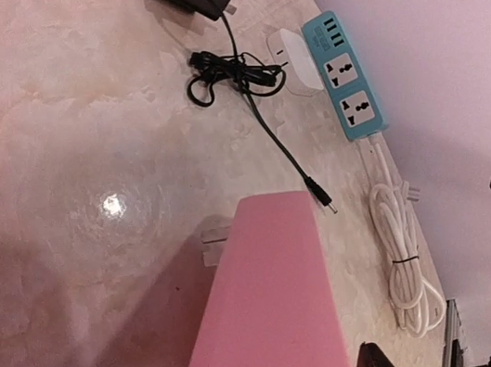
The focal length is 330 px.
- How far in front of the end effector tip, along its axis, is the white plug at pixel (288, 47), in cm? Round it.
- 25 cm
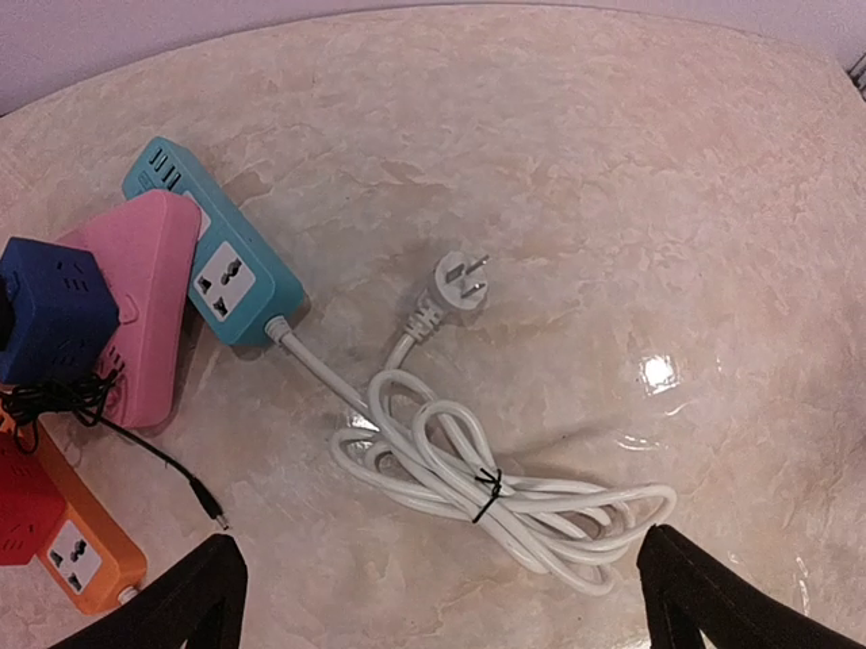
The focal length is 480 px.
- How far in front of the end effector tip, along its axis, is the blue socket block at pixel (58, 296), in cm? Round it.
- 11 cm
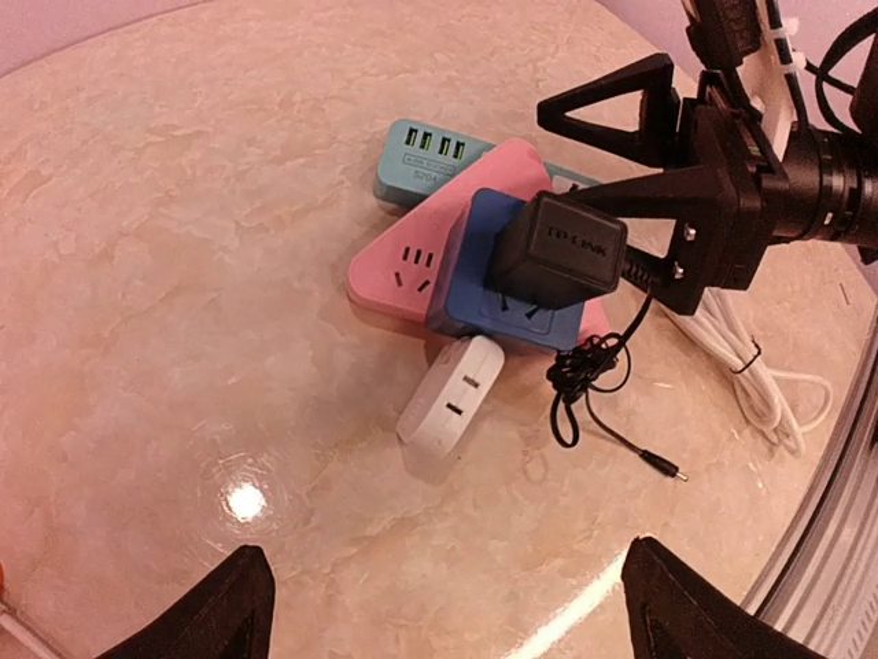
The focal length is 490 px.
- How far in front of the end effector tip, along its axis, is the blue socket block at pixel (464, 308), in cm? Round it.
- 11 cm
